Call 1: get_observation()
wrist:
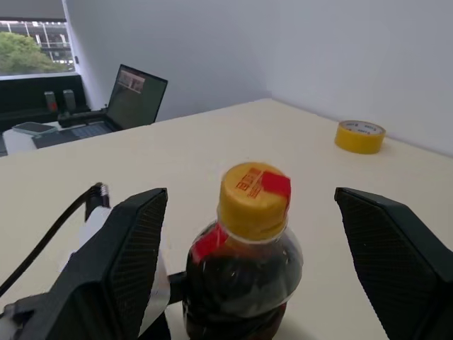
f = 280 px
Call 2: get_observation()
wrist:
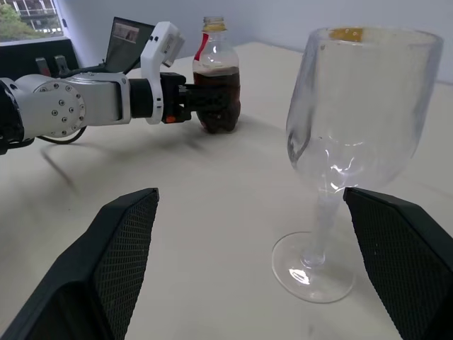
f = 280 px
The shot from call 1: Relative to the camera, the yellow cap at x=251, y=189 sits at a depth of 11 cm.
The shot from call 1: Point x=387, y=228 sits 7 cm from the camera.
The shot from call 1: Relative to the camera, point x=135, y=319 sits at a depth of 7 cm.
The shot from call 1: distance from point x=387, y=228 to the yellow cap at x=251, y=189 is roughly 5 cm
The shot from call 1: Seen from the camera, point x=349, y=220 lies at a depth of 9 cm.
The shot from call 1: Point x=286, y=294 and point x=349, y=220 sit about 6 cm from each other.
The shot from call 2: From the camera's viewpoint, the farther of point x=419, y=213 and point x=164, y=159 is point x=164, y=159.
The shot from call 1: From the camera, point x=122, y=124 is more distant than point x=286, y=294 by 78 cm.
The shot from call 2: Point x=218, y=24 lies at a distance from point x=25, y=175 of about 32 cm.
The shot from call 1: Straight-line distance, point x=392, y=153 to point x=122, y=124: 77 cm.
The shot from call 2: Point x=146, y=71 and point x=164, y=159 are 11 cm apart.
